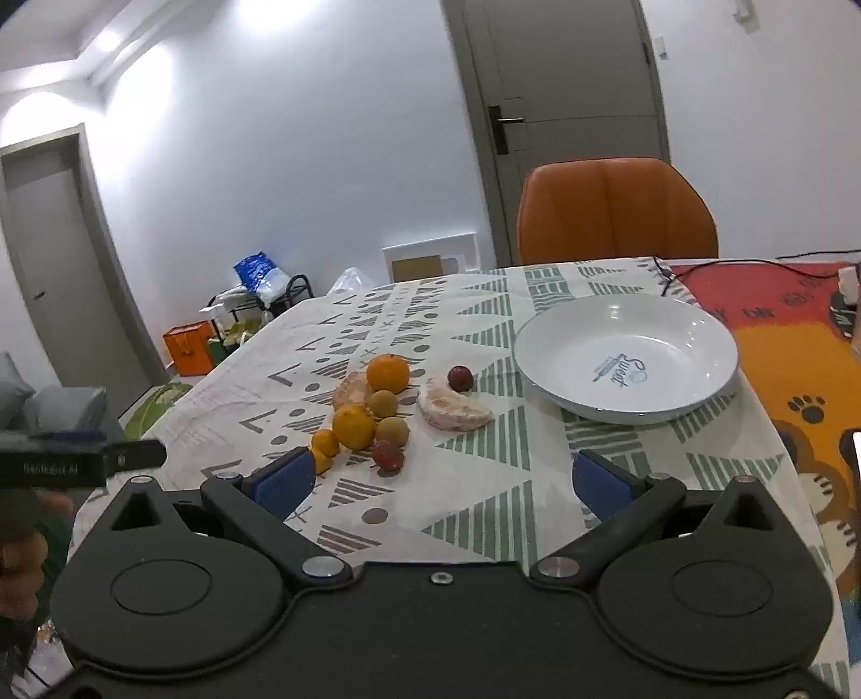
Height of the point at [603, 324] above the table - 18 mm
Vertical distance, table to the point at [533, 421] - 0 mm
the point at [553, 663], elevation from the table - 159 mm
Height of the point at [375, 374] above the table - 21 mm
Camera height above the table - 210 mm
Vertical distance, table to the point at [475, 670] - 160 mm
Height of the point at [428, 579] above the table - 154 mm
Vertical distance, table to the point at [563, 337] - 17 mm
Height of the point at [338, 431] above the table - 19 mm
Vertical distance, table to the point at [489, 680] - 160 mm
